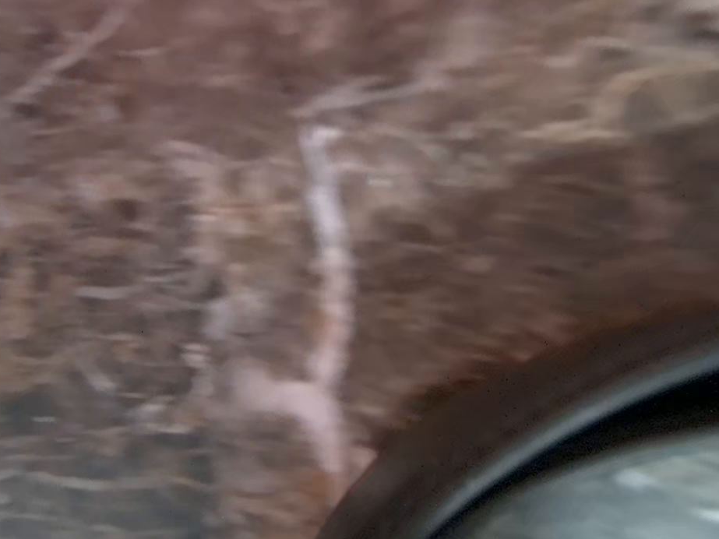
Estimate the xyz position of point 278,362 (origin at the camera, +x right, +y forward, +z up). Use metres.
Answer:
(-0.014, 0.085, -0.015)

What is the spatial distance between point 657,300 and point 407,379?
3.6cm

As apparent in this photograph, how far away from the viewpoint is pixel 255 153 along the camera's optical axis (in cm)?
8.7

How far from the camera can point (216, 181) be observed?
8.8cm

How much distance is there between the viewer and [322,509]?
8.3 cm

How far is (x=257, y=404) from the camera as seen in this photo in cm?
8.5

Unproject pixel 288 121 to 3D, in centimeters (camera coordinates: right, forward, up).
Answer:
(-1.2, 8.7, 2.2)

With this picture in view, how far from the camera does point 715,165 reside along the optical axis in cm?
7.8

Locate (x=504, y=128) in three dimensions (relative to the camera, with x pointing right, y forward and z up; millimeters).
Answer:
(21, 82, 19)

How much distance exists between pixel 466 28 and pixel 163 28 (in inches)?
1.94

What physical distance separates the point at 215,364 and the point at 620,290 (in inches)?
2.49

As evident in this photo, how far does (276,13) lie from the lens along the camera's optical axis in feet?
0.29

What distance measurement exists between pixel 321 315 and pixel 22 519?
0.07 metres

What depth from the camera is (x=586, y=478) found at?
7.5 centimetres

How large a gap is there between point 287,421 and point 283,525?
0.054 feet

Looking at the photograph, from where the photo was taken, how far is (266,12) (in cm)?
8.8

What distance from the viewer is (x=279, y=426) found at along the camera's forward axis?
3.33 inches
